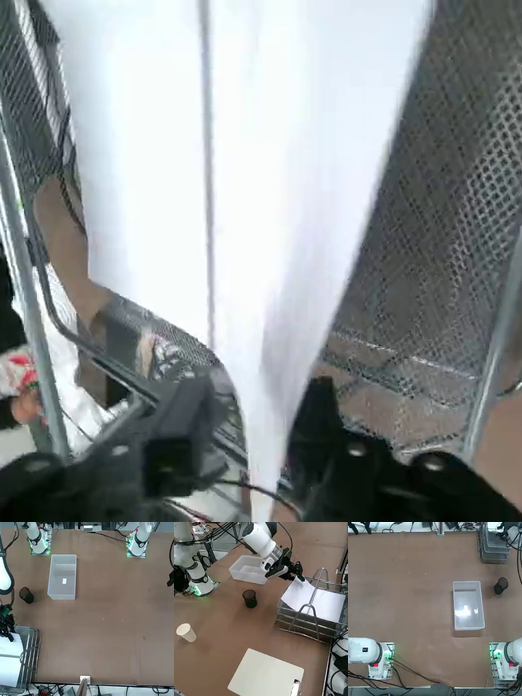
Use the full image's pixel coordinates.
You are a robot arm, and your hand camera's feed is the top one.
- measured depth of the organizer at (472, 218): 296 millimeters
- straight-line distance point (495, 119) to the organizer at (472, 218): 68 millimeters
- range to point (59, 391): 1029 millimeters
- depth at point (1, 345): 1479 millimeters
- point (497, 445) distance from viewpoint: 336 millimeters
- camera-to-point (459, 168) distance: 293 millimeters
